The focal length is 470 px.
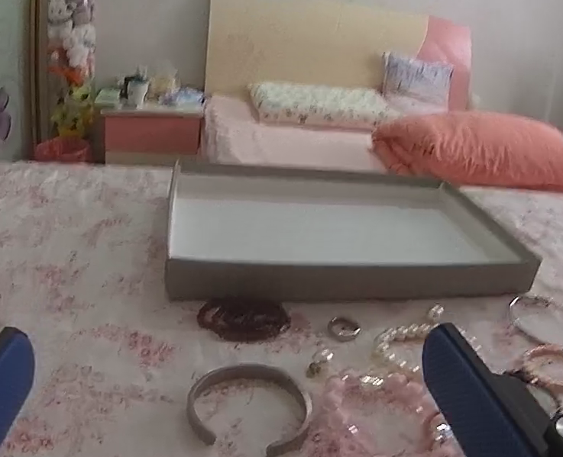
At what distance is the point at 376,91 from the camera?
2321 mm

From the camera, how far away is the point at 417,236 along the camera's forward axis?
1.555ft

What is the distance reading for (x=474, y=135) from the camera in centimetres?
138.0

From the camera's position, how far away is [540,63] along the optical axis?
265.9 centimetres

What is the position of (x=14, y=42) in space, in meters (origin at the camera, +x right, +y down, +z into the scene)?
(-1.182, -0.830, 1.732)

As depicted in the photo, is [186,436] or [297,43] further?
[297,43]

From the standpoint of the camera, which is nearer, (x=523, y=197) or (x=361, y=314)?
(x=361, y=314)

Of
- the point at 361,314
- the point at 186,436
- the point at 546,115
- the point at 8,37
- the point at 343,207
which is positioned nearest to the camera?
the point at 186,436

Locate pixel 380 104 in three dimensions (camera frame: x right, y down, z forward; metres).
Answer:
(0.476, -0.583, 2.147)

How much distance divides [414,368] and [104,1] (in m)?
2.32

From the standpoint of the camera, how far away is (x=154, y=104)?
6.659ft

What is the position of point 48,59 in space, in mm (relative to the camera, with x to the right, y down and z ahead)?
(-1083, -791, 1908)

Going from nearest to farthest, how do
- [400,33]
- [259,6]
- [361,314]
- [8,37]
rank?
1. [361,314]
2. [8,37]
3. [259,6]
4. [400,33]

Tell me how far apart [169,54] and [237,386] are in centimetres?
224.4

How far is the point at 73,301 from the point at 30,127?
219.8cm

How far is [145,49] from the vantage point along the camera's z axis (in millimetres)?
2174

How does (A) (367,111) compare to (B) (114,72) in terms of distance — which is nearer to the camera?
(A) (367,111)

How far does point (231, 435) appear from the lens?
9.09 inches

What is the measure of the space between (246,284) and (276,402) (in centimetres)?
10.1

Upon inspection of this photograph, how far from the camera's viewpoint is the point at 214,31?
7.010 ft

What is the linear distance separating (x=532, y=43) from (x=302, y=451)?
3.16m

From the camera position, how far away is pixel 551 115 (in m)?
2.85

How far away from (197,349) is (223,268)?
2.49 inches
